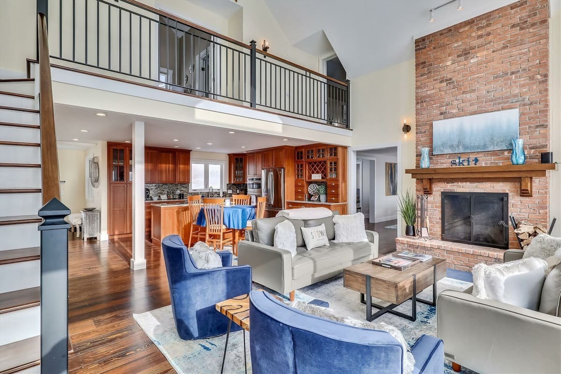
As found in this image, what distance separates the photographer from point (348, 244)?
3945 mm

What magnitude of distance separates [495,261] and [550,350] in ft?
9.88

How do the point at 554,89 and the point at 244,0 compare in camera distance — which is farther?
the point at 244,0

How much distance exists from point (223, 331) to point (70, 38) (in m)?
5.52

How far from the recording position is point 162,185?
25.8 feet

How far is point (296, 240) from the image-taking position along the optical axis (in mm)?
3646

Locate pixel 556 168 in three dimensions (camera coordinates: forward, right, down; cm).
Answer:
(377, 376, -25)

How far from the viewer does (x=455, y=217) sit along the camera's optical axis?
15.5ft

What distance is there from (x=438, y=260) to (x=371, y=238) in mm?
1067

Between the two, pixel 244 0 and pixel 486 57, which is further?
pixel 244 0

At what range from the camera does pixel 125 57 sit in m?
5.25

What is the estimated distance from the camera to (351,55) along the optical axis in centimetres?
614

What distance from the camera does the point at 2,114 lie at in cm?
260

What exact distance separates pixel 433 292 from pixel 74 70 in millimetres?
4663

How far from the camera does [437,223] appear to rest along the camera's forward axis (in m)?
4.94

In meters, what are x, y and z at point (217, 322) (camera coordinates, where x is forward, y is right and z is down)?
(2.34, -0.54, 1.15)

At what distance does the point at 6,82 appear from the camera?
9.49ft

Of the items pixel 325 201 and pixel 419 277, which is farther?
pixel 325 201

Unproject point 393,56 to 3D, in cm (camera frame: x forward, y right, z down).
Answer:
(561, 229, -265)

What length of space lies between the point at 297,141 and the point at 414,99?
8.25ft

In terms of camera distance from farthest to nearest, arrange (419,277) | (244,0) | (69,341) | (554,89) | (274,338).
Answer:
(244,0)
(554,89)
(419,277)
(69,341)
(274,338)

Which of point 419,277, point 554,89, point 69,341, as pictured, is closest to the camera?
point 69,341

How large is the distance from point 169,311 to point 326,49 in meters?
6.97
